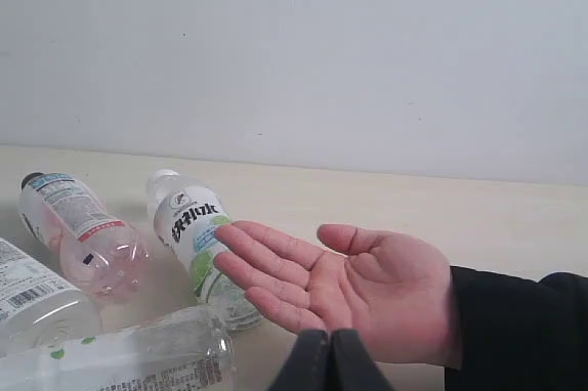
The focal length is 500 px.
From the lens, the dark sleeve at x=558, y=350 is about 258 mm away.
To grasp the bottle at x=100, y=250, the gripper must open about 52 mm.
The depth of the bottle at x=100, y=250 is 387 mm.
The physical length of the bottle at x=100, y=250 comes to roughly 141 mm.
